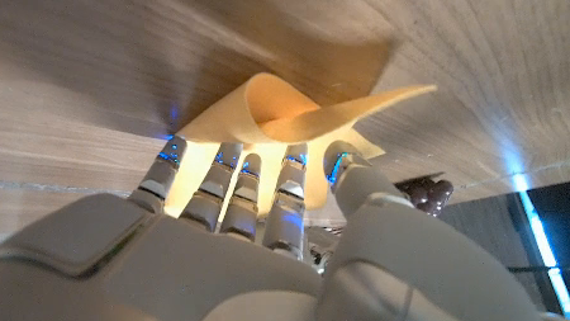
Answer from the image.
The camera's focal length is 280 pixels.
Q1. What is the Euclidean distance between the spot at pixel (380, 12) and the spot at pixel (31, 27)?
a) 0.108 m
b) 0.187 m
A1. a

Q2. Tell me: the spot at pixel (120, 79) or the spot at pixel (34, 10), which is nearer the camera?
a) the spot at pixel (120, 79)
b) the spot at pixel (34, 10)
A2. b

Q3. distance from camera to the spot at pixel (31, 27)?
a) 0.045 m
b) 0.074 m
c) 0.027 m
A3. b

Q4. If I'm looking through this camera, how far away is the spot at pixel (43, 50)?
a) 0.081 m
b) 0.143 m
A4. a

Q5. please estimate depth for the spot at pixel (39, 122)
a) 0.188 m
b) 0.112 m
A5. b

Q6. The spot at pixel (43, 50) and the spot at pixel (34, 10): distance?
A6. 0.015 m

